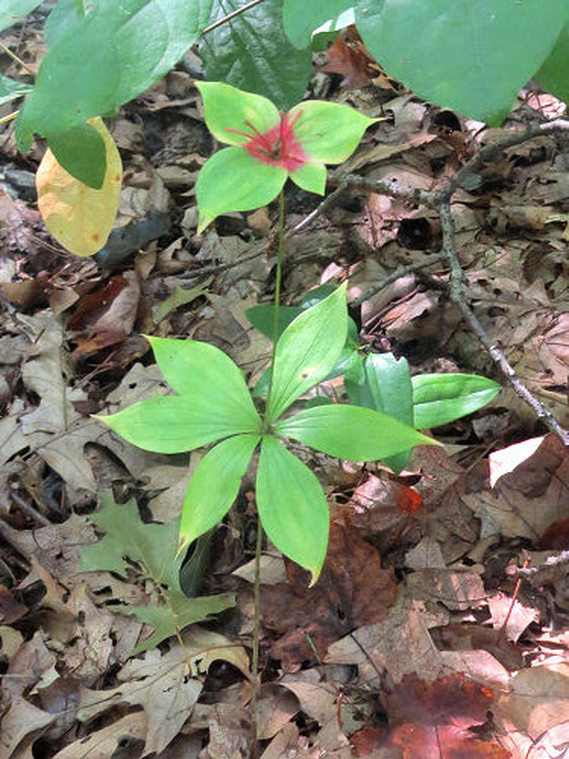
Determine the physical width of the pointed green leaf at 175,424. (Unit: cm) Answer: 3.0 centimetres
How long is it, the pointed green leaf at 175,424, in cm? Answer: 8.4 centimetres
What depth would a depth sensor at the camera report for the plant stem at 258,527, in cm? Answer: 64.6 centimetres
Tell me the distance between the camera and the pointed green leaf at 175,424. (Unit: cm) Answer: 59.1 centimetres
